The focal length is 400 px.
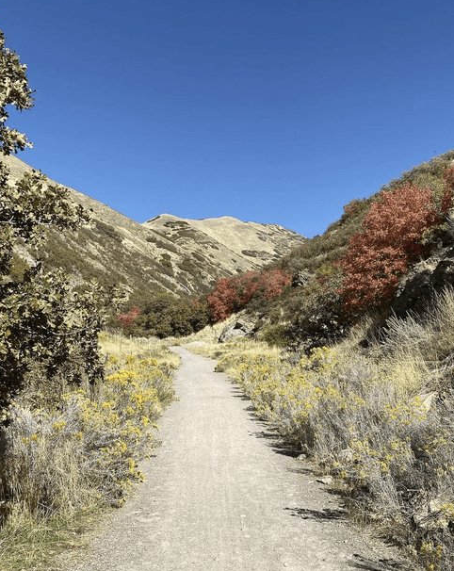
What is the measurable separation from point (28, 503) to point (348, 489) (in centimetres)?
363

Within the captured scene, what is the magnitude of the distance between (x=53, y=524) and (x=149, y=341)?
31.3 meters

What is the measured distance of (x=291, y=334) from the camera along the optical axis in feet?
63.5

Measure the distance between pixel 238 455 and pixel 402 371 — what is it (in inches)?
127

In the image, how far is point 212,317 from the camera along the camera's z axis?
3967cm

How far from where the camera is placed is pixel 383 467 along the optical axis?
3.76 meters

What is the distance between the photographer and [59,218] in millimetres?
3467

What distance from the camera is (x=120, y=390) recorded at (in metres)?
7.28

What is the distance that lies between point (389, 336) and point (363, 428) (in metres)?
4.98

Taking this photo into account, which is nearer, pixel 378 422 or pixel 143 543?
pixel 143 543

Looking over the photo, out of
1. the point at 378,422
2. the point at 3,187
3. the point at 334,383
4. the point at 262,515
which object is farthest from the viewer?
the point at 334,383

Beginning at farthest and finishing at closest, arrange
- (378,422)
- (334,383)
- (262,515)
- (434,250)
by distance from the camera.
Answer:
(434,250), (334,383), (378,422), (262,515)

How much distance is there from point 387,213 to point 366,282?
87.3 inches

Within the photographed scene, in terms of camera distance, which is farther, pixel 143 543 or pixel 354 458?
pixel 354 458

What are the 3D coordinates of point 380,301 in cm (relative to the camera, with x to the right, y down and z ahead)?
(477, 52, 1231)

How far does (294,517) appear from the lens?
4.17m

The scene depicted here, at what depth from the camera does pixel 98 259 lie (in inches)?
2295

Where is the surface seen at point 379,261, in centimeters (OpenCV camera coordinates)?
(458, -68, 1200)

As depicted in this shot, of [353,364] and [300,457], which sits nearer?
[300,457]

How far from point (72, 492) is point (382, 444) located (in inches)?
141

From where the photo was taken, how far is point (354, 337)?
42.4ft

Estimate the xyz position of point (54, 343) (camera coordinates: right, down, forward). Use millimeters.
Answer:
(-1401, 480, 3219)

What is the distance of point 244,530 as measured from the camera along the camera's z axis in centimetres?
390
